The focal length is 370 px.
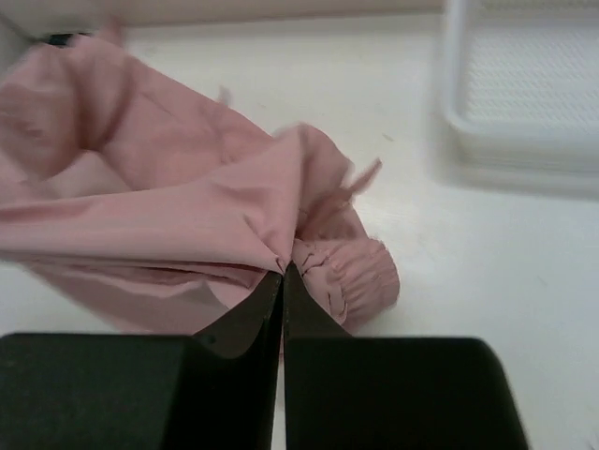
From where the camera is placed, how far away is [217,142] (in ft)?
1.84

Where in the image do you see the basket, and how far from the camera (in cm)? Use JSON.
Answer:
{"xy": [525, 94], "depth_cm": 49.1}

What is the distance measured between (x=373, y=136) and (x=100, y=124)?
1.342 feet

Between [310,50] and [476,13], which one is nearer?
[476,13]

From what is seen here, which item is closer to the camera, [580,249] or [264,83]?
[580,249]

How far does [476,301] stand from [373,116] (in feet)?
0.95

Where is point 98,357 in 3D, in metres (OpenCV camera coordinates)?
(-0.018, 0.011, 0.032)

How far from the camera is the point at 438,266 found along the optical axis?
1.518ft

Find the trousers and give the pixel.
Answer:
(168, 216)

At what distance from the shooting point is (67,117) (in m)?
0.49

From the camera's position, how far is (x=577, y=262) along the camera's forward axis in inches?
16.88

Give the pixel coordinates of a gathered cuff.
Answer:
(360,272)

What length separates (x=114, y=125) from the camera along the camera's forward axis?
56.7 cm

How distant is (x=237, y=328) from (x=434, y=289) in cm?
41.9

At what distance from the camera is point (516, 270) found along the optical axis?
0.44m

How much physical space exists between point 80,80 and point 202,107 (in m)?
0.17

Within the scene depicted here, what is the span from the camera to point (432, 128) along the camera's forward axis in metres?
0.51

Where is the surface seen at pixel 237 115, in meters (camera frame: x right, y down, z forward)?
(-0.097, -0.178, 0.567)

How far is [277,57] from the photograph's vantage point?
1.964ft
